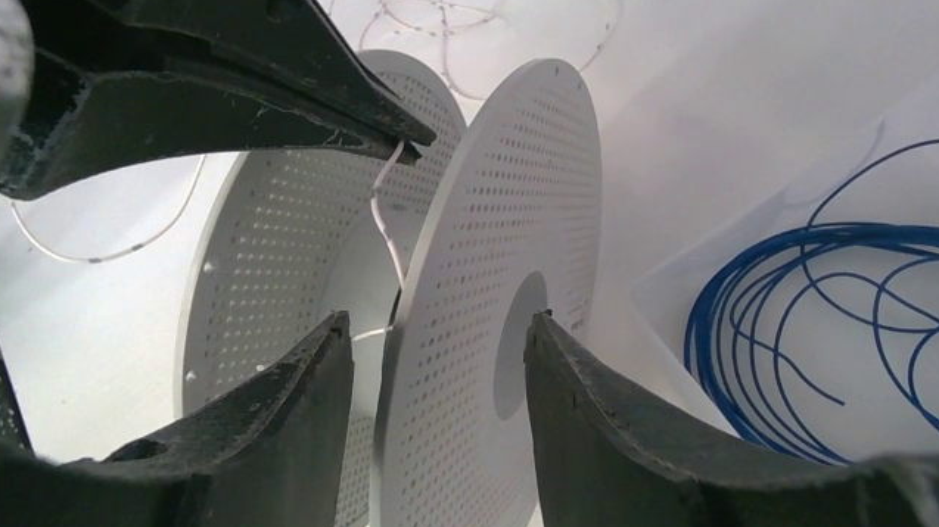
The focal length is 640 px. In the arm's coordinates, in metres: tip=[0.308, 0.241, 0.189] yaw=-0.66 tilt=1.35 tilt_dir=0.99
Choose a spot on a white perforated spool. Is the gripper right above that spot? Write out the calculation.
White perforated spool: at (512, 224)
Spot straight below the gripper: (438, 325)
Error right in the image ≈ 0.013 m
Error up in the image ≈ 0.035 m
Image right, in the arm's axes = (cos(yaw), sin(yaw)) = (cos(-0.66), sin(-0.66)) = (0.790, -0.613)
Image up, in the arm's axes = (-sin(yaw), cos(yaw)) = (0.613, 0.790)
Move = error right × image right + error up × image up = 0.013 × (0.790, -0.613) + 0.035 × (0.613, 0.790) = (0.032, 0.020) m
Goal = tip + move = (0.308, 0.241) + (0.032, 0.020) = (0.340, 0.261) m
Length of the move = √(0.032² + 0.020²) = 0.038 m
Lined up (within 0.02 m)? 0.038 ≥ 0.02, so no
